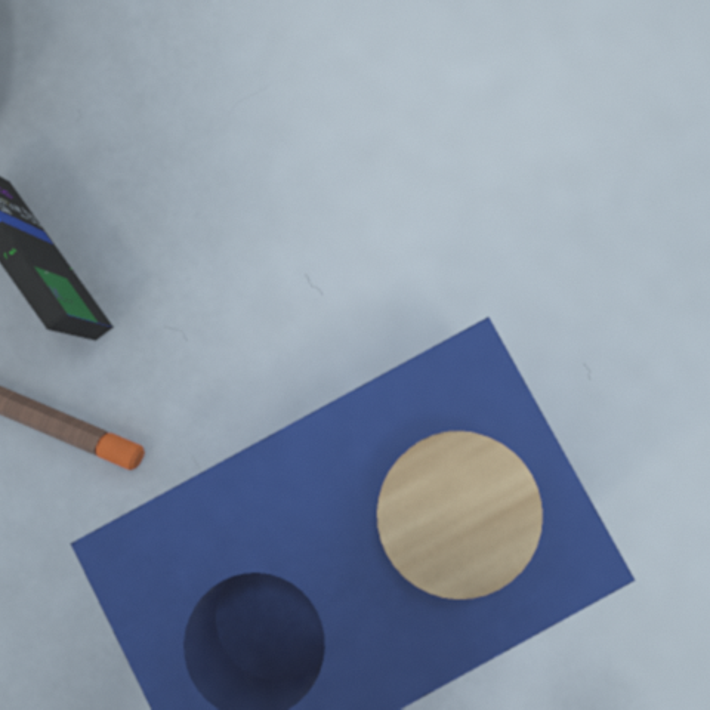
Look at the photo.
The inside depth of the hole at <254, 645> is 2.2 centimeters.
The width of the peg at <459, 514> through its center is 2.9 centimeters.
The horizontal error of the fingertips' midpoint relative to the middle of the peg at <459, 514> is 2.1 centimeters.
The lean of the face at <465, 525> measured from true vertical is 90 deg.
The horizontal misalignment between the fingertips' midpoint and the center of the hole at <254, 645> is 2.9 centimeters.
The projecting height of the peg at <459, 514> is 1.4 centimeters.
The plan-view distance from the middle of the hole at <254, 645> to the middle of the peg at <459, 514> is 4.7 centimeters.
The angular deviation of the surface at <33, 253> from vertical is 1 deg.
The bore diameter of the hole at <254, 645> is 2.7 centimeters.
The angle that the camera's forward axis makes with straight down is 8 deg.
